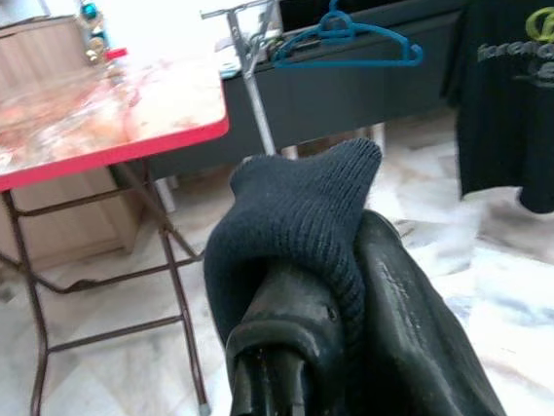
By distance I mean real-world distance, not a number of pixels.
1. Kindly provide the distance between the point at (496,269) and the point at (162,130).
About 41.8 in
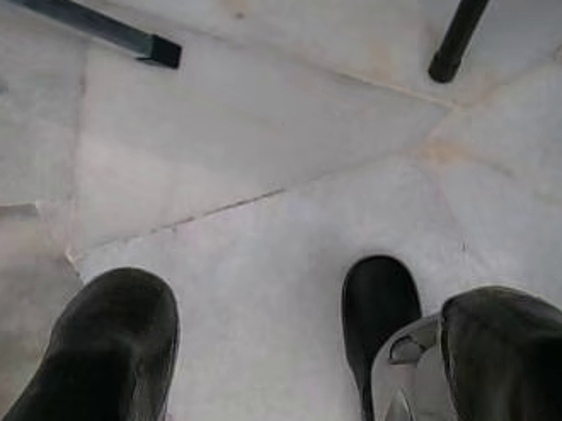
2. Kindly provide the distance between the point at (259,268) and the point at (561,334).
About 22.2 in
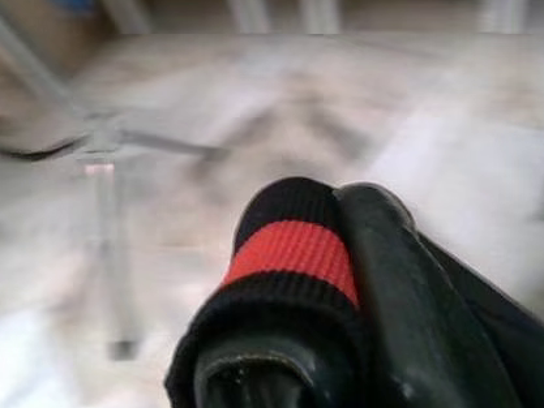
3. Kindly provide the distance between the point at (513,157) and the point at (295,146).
About 16.2 in
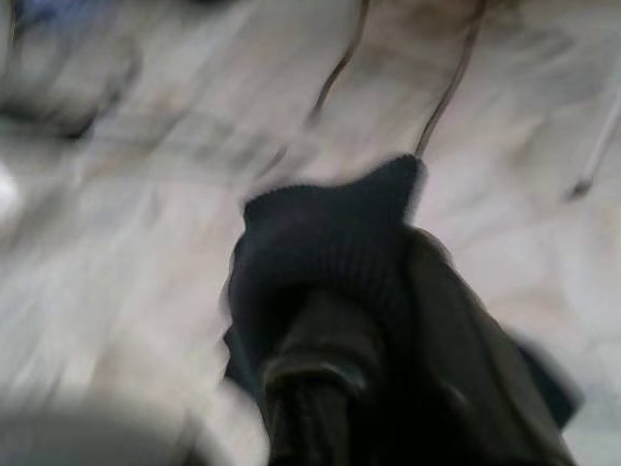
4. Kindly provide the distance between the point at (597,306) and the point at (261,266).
About 36.6 in
